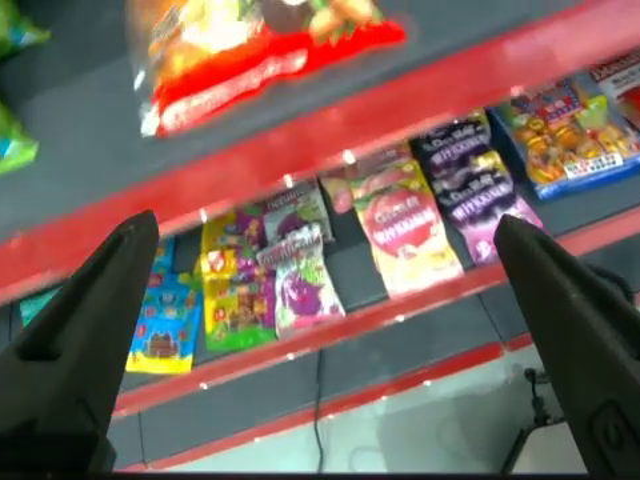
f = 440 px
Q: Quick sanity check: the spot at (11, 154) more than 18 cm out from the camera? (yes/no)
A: yes
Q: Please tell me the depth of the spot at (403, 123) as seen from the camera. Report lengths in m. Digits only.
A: 0.287
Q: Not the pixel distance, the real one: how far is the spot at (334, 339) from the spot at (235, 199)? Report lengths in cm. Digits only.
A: 40.3
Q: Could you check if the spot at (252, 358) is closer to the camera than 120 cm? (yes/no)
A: yes
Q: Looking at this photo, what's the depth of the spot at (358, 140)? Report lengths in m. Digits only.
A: 0.289
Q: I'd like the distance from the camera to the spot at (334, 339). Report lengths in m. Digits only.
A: 0.654
